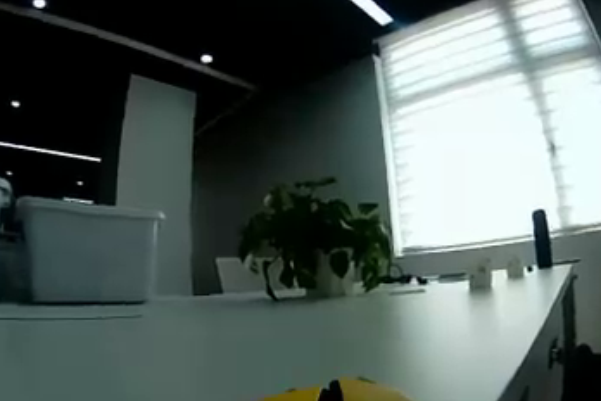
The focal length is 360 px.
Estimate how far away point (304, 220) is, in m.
0.93
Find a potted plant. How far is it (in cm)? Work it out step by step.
Position in the image: (316, 241)
Edges: (240, 234), (387, 234)
Size in the image = 387 - 240 = 147 px
True size ~ 38.7 cm
Depth = focal length * true size / size in the image = 360 * 38.7 / 147 = 94.8 cm
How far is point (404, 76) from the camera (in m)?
2.57
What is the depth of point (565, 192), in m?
1.81
